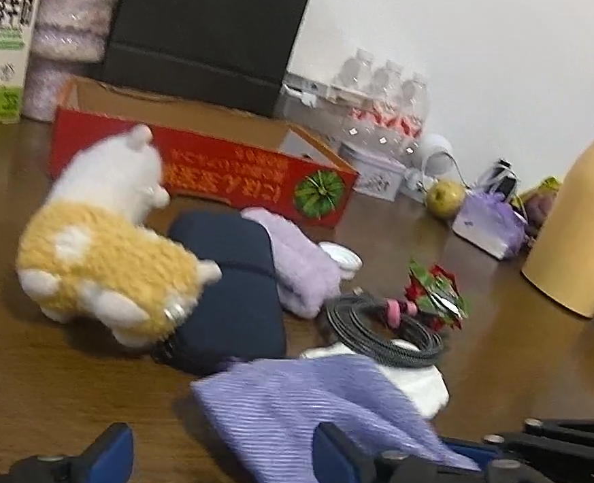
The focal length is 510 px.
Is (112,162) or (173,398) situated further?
(112,162)

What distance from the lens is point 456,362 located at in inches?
15.29

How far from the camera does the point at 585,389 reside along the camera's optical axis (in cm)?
44.0

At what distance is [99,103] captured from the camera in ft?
2.074

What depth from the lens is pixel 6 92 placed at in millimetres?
562

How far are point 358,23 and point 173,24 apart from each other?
0.344 m

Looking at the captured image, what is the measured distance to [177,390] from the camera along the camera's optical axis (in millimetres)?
246

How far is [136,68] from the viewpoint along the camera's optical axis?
25.41 inches

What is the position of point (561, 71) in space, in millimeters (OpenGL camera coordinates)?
(612, 400, -1007)

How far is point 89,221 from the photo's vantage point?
243 mm

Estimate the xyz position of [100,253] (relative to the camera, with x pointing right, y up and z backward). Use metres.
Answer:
(-0.094, -0.004, -0.232)

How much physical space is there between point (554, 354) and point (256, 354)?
0.386 meters

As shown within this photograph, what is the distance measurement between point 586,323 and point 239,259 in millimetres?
573

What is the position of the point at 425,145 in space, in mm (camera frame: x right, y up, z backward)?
(240, 180, -915)

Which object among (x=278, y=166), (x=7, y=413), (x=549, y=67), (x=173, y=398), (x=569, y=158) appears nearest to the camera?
(x=7, y=413)

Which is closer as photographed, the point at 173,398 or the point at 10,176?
the point at 173,398

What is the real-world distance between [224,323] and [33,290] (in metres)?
0.103

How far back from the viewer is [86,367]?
235 millimetres

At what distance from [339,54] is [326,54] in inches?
1.01

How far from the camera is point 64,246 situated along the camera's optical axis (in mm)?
232

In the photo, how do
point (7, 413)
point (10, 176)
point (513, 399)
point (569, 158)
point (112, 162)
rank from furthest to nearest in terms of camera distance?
point (569, 158)
point (10, 176)
point (513, 399)
point (112, 162)
point (7, 413)

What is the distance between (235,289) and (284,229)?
106 millimetres

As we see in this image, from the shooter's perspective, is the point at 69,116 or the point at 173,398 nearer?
the point at 173,398
